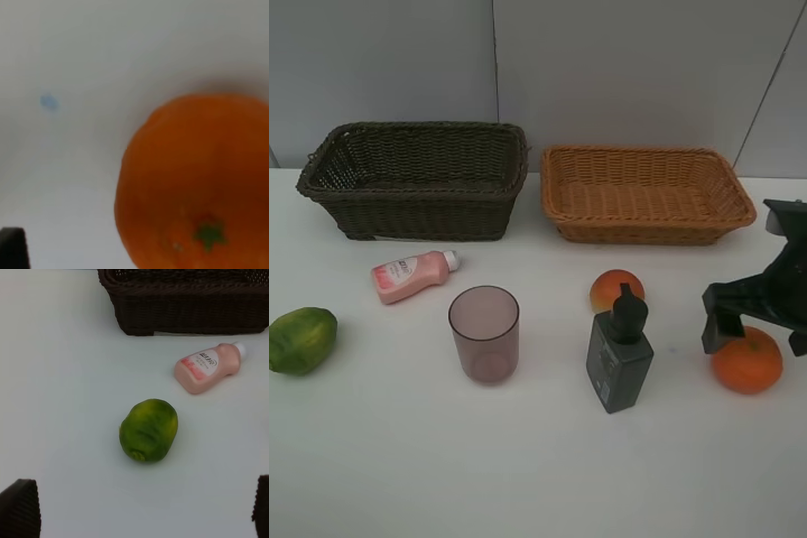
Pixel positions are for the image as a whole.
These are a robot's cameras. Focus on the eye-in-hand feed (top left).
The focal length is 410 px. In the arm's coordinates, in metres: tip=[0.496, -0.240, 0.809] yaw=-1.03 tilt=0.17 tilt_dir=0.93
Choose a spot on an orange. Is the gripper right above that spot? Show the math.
Orange: at (219, 193)
Going straight down, the gripper lands at: (180, 223)
Offset right in the picture ~ 0.013 m
Offset up in the picture ~ 0.010 m
Picture right, in the arm's axes = (cos(yaw), sin(yaw)) = (cos(-1.03), sin(-1.03)) = (0.515, -0.857)
Picture up, in the arm's axes = (-sin(yaw), cos(yaw)) = (0.857, 0.515)
Move = offset right * picture right + offset up * picture up = 0.013 * (0.515, -0.857) + 0.010 * (0.857, 0.515) = (0.015, -0.006) m
New position = tip + move = (0.496, -0.240) + (0.015, -0.006) = (0.511, -0.246) m
Length of the move = sqrt(0.015**2 + (-0.006)**2) = 0.016 m
Lined up (within 0.02 m)? 0.016 < 0.02, so yes
